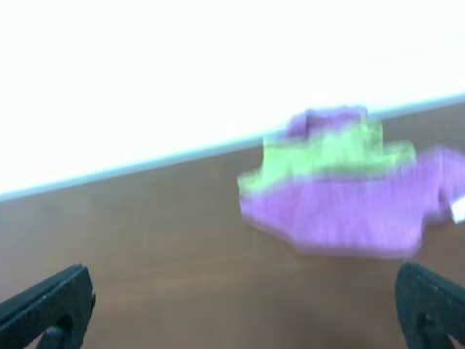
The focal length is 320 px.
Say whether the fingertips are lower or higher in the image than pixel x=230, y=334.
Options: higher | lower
higher

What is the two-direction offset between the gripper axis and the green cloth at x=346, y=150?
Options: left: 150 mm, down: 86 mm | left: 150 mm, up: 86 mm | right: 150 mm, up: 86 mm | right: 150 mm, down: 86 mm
right: 150 mm, down: 86 mm

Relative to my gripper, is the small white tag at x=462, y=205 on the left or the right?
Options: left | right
right

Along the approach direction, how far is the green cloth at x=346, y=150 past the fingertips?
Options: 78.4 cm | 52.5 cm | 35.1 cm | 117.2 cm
35.1 cm

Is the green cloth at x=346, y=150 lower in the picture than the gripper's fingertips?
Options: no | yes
no

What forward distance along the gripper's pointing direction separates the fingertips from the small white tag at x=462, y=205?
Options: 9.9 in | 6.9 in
9.9 in

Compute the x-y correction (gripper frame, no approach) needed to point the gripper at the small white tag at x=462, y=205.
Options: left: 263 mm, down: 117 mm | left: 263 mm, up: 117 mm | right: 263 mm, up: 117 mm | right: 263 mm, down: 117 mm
right: 263 mm, down: 117 mm

